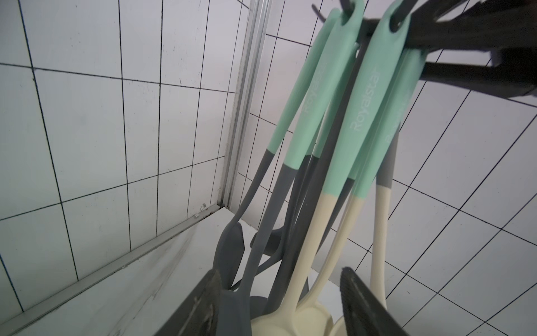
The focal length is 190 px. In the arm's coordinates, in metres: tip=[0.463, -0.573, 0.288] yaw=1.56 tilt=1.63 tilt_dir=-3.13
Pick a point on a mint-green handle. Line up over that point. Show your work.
Mint-green handle: pixel (383, 54)
Going straight down, the gripper lands: below the picture
Gap right in the picture ≈ 0.028 m
Gap up in the picture ≈ 0.049 m
Picture right, in the arm's axes = (cos(yaw), sin(yaw)) = (cos(1.56), sin(1.56)) = (0.011, 1.000)
Picture up, in the arm's axes = (-sin(yaw), cos(yaw)) = (-1.000, 0.011)
Move = gap right × picture right + gap up × picture up = 0.028 × (0.011, 1.000) + 0.049 × (-1.000, 0.011) = (-0.049, 0.029) m
New position = tip + move = (0.463, -0.573) + (-0.049, 0.029) = (0.414, -0.544) m
Distance to move = √((-0.049)² + 0.029²) = 0.057 m
Lined up already (within 0.02 m)? 0.057 ≥ 0.02, so no
